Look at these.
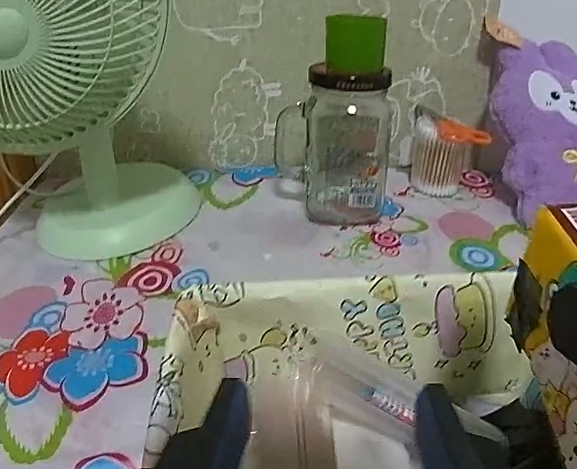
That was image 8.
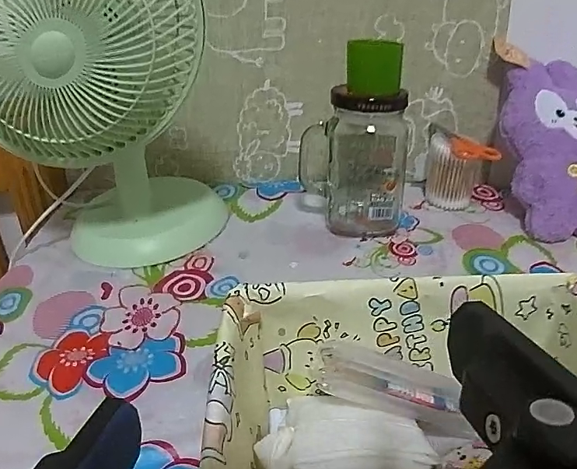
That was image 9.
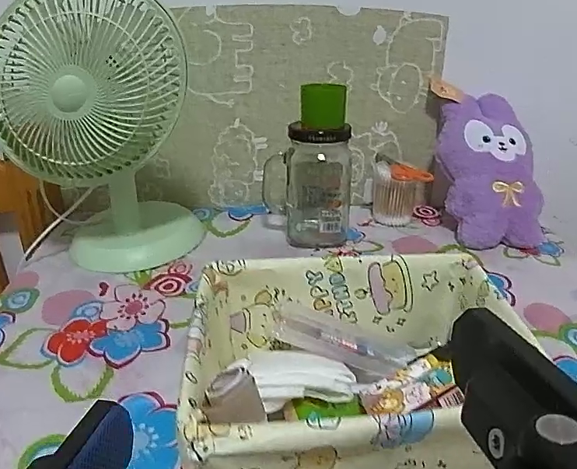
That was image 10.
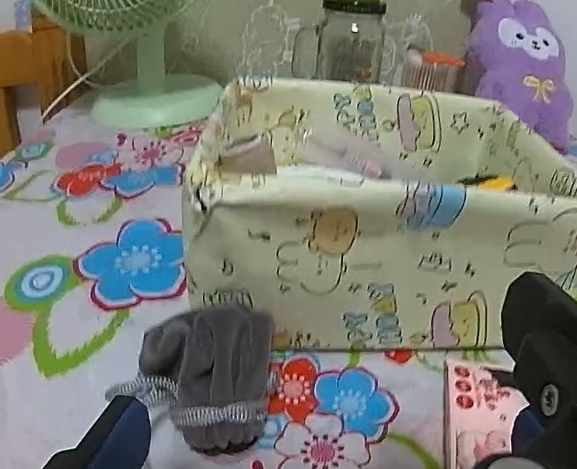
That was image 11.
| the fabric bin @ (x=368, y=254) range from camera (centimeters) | 20.1 |
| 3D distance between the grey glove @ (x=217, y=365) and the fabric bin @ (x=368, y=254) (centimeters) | 7.8 |
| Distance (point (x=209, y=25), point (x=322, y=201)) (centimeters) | 53.2 |
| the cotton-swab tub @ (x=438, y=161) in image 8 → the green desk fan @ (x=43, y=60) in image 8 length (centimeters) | 37.3 |
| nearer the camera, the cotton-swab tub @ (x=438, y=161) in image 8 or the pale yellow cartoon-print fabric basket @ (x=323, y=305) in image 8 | pale yellow cartoon-print fabric basket |
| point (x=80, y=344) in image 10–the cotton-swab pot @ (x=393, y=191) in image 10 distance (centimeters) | 40.9 |
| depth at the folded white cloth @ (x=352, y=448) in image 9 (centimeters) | 18.5 |
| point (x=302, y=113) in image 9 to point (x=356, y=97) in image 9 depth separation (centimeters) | 14.9 |
